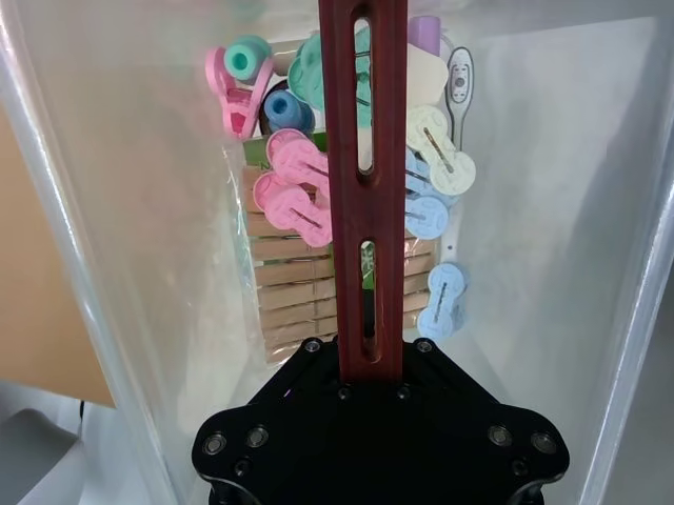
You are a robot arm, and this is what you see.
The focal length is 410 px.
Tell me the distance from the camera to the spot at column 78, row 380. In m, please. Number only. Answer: 0.472
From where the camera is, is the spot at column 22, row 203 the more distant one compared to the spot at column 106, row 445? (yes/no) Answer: No.
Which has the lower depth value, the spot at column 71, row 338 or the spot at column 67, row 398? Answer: spot at column 71, row 338
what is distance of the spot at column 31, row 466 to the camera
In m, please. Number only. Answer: 0.468
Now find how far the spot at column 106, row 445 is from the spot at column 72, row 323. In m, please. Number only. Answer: 0.311
